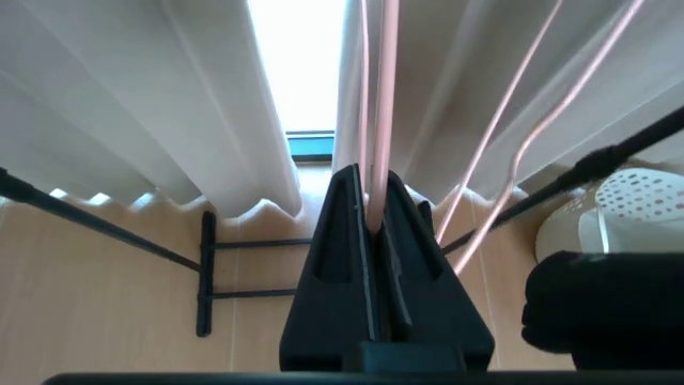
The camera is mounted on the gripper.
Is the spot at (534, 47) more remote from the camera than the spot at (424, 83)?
nope
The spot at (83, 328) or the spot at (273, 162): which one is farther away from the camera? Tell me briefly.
Looks like the spot at (83, 328).
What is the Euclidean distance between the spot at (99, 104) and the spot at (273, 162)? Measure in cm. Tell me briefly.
Close to 36.6 centimetres.
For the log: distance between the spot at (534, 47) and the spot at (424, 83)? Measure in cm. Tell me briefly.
Somewhere around 17.4 centimetres.
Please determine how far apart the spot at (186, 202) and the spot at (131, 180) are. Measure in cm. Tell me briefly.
It's about 18.8 centimetres.
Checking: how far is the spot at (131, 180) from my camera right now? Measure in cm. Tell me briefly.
The camera is 106.0 centimetres from the spot at (131, 180).
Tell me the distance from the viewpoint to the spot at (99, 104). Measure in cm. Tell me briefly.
It's roughly 58.4 centimetres from the lens.
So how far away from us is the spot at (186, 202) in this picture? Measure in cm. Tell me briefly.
Estimated at 119.4 centimetres.
